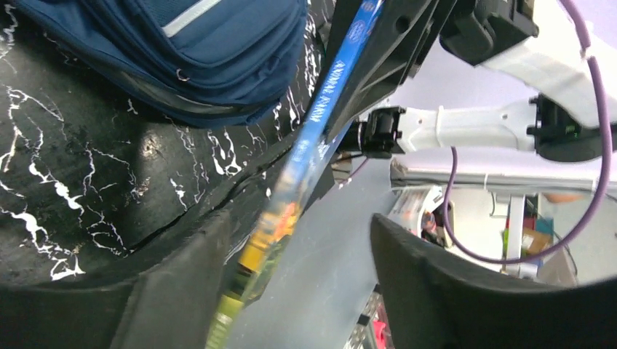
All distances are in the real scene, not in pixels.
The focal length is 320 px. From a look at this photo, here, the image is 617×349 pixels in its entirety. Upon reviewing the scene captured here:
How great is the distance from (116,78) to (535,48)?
0.368 m

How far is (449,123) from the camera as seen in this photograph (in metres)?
0.487

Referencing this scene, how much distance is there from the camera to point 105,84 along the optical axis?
0.299 meters

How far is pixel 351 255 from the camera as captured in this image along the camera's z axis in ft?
2.458

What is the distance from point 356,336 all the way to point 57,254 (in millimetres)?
716

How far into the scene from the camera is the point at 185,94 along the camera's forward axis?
0.314m

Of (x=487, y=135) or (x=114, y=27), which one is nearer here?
(x=114, y=27)

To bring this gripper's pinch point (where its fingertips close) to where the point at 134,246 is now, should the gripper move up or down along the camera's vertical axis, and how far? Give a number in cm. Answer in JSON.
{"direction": "down", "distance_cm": 5.6}

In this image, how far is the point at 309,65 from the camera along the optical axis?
1.855 feet

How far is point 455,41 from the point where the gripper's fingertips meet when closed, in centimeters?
22.1

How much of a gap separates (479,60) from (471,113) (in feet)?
0.721

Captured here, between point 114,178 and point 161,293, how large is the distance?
0.892 feet

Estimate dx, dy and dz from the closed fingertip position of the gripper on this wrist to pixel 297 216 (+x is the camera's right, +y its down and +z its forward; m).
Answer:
(0.000, 0.003, 0.018)

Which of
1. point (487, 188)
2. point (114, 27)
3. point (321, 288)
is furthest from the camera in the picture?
point (487, 188)

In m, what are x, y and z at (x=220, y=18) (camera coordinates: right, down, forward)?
(-0.083, -0.159, 0.313)

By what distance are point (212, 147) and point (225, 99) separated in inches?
3.21

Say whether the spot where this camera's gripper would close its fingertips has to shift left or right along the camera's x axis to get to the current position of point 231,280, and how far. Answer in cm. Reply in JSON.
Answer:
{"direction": "left", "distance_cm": 3.2}

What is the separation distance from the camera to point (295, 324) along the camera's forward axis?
576 millimetres

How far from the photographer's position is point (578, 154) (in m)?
0.393

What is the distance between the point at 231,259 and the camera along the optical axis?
44.1 centimetres

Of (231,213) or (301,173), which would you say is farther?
(231,213)

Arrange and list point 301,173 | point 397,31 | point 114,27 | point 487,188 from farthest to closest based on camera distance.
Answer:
point 487,188 > point 114,27 > point 397,31 > point 301,173

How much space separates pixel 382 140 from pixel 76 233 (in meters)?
0.456

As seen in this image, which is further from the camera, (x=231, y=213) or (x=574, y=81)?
(x=231, y=213)

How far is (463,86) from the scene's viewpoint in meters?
0.741

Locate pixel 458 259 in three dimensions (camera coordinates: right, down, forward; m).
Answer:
(0.043, 0.023, 0.087)

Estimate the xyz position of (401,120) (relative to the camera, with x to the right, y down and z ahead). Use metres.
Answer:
(0.171, -0.099, 0.542)
